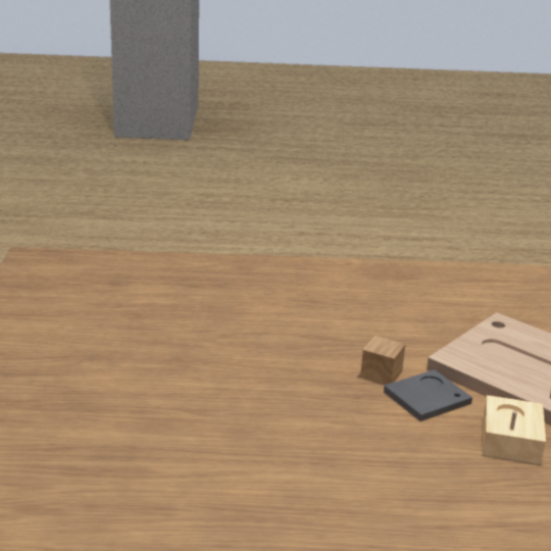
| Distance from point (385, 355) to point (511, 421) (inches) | 6.9 inches |
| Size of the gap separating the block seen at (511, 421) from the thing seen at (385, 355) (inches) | 4.5 inches |
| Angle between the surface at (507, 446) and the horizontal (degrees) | 90 deg |
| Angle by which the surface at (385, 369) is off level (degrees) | 90 deg |
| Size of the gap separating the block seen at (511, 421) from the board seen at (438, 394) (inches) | 1.1 inches |
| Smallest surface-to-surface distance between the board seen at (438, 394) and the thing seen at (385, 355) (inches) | 0.2 inches |
